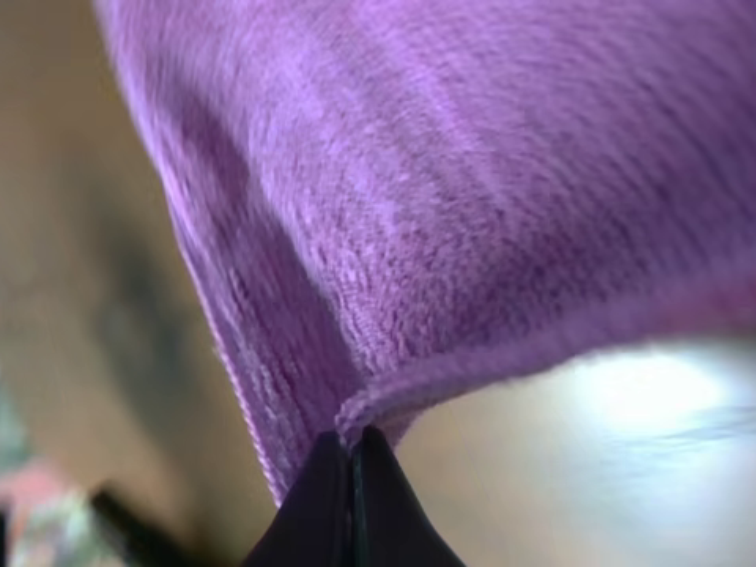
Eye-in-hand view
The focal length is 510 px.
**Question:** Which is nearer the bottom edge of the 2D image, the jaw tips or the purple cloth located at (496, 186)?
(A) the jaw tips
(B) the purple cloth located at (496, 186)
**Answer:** (A)

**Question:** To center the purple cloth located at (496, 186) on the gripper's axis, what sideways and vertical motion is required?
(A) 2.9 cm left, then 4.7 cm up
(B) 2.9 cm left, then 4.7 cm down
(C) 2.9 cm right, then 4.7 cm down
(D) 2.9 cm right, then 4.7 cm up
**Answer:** (D)

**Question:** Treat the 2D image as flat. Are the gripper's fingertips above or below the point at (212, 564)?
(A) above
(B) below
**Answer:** (A)

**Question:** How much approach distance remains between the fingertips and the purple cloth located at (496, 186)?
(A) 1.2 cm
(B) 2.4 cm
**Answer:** (B)

